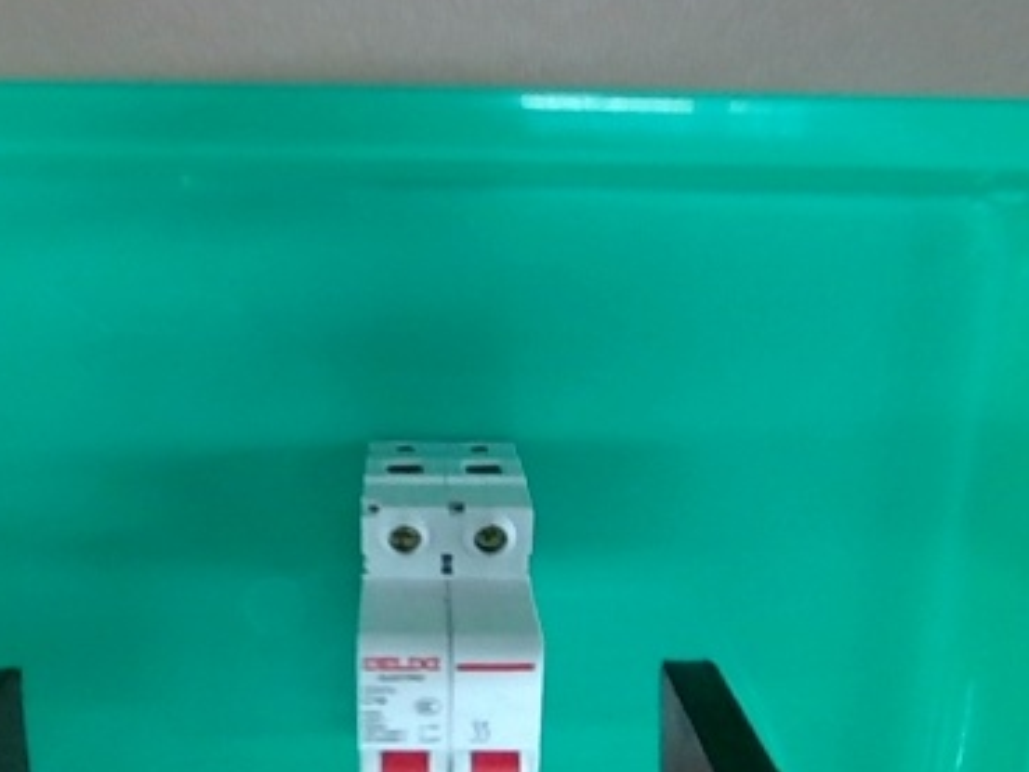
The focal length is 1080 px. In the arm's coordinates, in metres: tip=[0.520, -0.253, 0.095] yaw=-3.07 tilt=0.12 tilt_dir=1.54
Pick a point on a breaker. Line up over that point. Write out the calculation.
Breaker: at (453, 639)
Going straight down, the gripper lands at: (362, 502)
Gap right in the image ≈ 0.018 m
Gap up in the image ≈ -0.016 m
Image right, in the arm's axes = (cos(yaw), sin(yaw)) = (cos(-3.07), sin(-3.07)) = (-0.997, -0.072)
Image up, in the arm's axes = (-sin(yaw), cos(yaw)) = (0.072, -0.997)
Move = gap right × image right + gap up × image up = 0.018 × (-0.997, -0.072) + (-0.016) × (0.072, -0.997) = (-0.019, 0.015) m
Target = tip + move = (0.520, -0.253) + (-0.019, 0.015) = (0.501, -0.238) m
Distance to move = √((-0.019)² + 0.015²) = 0.024 m
Lined up before moving (within 0.02 m)? 0.024 ≥ 0.02, so no
